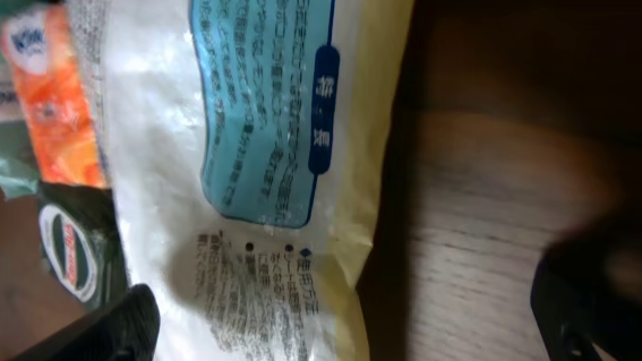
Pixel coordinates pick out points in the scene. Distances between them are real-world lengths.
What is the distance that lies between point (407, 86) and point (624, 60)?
48 mm

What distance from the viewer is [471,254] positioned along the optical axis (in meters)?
0.104

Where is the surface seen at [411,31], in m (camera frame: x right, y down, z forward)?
(0.024, -0.040, 0.096)

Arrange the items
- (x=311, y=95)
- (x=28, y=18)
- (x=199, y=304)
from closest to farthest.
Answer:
(x=311, y=95)
(x=199, y=304)
(x=28, y=18)

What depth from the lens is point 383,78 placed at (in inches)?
3.01

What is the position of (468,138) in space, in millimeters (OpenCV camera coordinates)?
(39, -11, 96)

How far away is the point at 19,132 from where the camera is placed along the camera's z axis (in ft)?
0.699

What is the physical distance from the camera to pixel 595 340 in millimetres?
68

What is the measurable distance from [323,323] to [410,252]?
0.129ft

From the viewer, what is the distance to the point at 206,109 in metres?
0.089

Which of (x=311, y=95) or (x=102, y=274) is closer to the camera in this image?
(x=311, y=95)

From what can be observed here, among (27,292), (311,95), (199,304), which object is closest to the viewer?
(311,95)

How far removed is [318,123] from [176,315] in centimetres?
7.0

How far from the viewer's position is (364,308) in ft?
0.433

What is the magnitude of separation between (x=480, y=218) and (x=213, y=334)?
0.263 feet

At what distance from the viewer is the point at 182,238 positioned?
99 mm

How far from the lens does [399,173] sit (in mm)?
109

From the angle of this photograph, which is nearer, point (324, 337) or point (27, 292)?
point (324, 337)

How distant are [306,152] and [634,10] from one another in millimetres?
73

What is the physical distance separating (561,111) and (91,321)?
110mm

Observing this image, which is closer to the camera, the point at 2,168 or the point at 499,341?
the point at 499,341

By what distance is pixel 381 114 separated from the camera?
8.0 centimetres

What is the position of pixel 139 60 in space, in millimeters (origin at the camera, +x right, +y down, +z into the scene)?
(-45, -30, 92)
